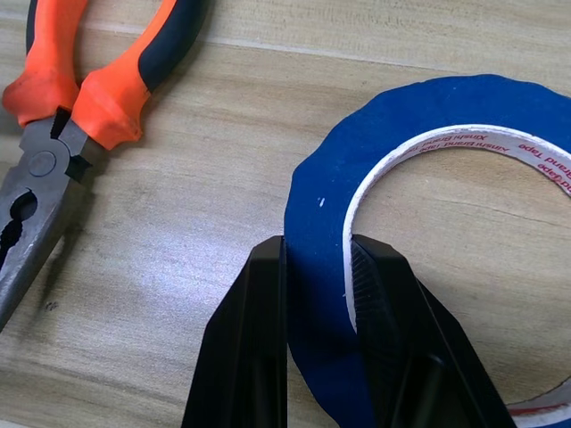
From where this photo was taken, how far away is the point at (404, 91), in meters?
0.107 meters
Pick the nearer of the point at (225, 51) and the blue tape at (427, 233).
The blue tape at (427, 233)
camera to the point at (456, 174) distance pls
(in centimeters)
11.5 centimeters
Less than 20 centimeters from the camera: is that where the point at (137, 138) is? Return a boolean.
True
